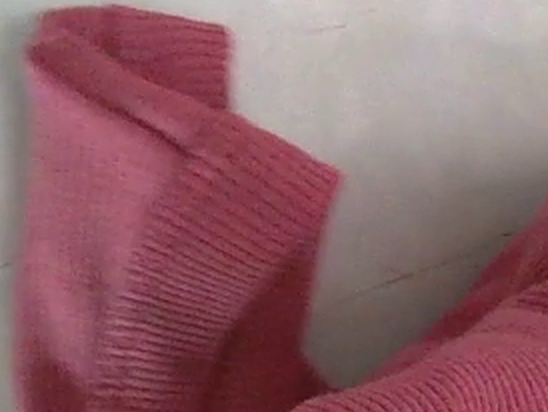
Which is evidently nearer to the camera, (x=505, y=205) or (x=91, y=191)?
(x=91, y=191)

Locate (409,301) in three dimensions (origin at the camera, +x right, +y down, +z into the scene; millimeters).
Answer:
(29, 21, 168)

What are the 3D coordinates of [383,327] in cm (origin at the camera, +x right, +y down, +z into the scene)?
(2.3, 2.6, 16.6)

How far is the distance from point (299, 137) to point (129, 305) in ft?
0.163

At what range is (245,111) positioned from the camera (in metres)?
0.145

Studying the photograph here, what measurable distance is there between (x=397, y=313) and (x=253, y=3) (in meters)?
0.070

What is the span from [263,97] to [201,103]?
2.8 centimetres

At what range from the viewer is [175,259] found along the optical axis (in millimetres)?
119

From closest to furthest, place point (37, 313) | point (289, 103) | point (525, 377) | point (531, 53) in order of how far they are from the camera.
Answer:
point (525, 377) < point (37, 313) < point (289, 103) < point (531, 53)

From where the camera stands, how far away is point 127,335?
0.391 ft

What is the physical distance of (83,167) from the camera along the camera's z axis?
120 millimetres

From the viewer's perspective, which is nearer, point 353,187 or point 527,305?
point 527,305

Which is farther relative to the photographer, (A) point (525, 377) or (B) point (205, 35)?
(B) point (205, 35)

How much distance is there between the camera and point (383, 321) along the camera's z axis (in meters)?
0.166

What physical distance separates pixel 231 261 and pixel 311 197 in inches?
0.63

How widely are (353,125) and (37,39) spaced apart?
61mm

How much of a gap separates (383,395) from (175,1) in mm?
79

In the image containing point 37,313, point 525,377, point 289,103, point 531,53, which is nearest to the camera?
point 525,377

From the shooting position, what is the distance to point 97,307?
0.398ft

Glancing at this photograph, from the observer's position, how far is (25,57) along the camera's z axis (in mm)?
126

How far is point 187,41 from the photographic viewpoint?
13.1 cm

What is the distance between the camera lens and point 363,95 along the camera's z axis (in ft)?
0.512

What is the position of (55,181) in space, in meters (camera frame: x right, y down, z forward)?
(-0.032, -0.003, 0.122)
